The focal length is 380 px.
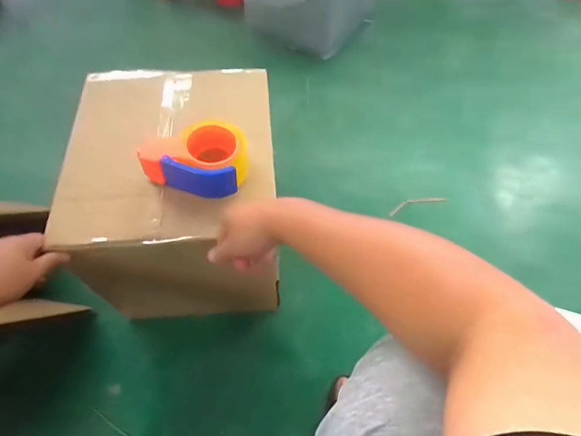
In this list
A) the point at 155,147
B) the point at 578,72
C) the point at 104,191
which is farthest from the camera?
the point at 578,72

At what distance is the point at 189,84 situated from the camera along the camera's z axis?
0.648 metres

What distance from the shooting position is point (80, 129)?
0.560 metres

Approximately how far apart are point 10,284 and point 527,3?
1.801 meters

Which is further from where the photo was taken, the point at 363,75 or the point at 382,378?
the point at 363,75

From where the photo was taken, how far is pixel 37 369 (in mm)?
752

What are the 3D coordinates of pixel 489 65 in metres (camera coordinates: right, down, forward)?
(0.701, -0.540, 1.323)

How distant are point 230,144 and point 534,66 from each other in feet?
4.343

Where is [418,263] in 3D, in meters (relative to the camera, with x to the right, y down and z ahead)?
(0.102, 0.036, 0.298)

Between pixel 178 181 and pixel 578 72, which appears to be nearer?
pixel 178 181

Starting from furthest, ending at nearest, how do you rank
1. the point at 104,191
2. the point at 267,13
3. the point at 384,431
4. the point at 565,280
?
the point at 267,13
the point at 565,280
the point at 104,191
the point at 384,431

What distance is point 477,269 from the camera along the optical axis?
0.276 meters

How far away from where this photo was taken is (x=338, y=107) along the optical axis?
45.82 inches

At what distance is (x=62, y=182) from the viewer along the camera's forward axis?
54.1 centimetres

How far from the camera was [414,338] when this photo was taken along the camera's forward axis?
0.293 meters

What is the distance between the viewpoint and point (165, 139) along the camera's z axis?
1.854 ft

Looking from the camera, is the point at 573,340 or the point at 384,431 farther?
the point at 384,431

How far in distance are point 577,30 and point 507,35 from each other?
0.276 meters

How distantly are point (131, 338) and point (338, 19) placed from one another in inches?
42.21

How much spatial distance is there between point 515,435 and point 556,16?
174.7cm

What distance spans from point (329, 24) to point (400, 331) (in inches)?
42.91

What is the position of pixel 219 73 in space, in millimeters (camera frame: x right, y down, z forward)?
(-125, -255, 662)

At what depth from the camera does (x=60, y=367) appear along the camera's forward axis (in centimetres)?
79.1
